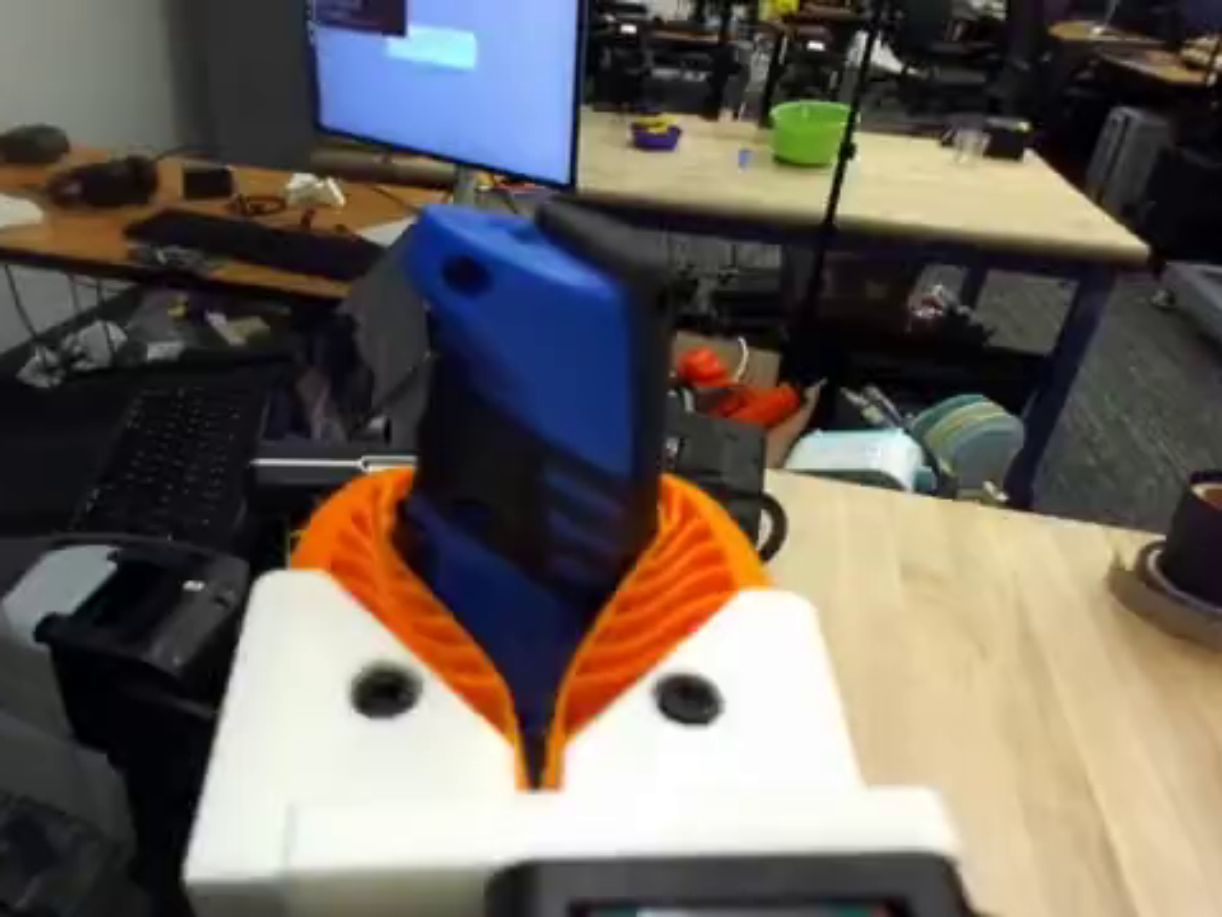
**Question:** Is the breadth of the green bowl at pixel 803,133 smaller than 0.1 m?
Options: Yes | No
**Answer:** No

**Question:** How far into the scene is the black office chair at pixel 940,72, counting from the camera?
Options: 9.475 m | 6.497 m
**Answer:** 6.497 m

